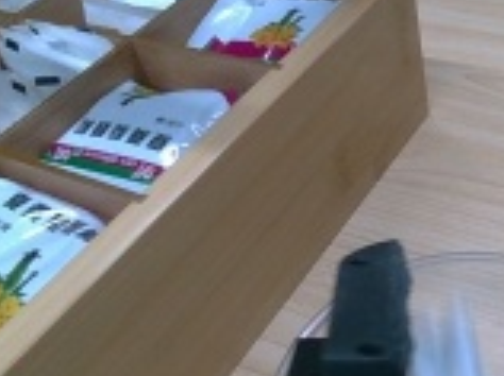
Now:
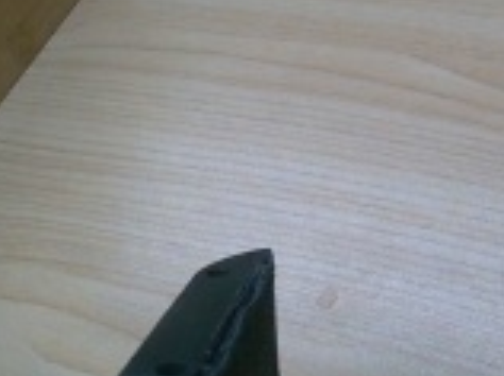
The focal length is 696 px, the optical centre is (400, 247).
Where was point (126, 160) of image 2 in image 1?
[481, 272]
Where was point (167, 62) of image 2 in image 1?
[503, 196]
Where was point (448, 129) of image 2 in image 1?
out of view
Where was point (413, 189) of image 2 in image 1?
out of view
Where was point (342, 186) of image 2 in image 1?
out of view
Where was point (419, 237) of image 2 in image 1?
out of view
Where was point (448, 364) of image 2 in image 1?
out of view
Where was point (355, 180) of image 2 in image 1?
out of view
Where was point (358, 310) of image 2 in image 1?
out of view
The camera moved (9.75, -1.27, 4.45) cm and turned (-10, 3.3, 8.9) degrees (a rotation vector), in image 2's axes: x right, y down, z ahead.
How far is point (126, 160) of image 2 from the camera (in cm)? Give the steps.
In image 1: (481, 272)
Lens distortion: small
Without the rotation = (481, 272) rotated by (10, -3.3, -8.9) degrees = (435, 141)
Shift in x = 435 - 126 = 309 px
Pixels from centre = 435 - 400 = 35 px
Depth = (focal length * move right - pixels from centre * move ahead) / shift = (696 * 9.75 - 35 * 4.45) / 309 = (6786 - 155.75) / 309 = 6630.25 / 309 = 21.5 cm
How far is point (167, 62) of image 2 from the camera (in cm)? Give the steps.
In image 1: (503, 196)
Lens distortion: small
Without the rotation = (503, 196) rotated by (10, -3.3, -8.9) degrees = (446, 59)
Shift in x = 446 - 167 = 279 px
Pixels from centre = 446 - 400 = 46 px
Depth = (focal length * move right - pixels from centre * move ahead) / shift = (696 * 9.75 - 46 * 4.45) / 279 = (6786 - 204.7) / 279 = 6581.3 / 279 = 23.6 cm
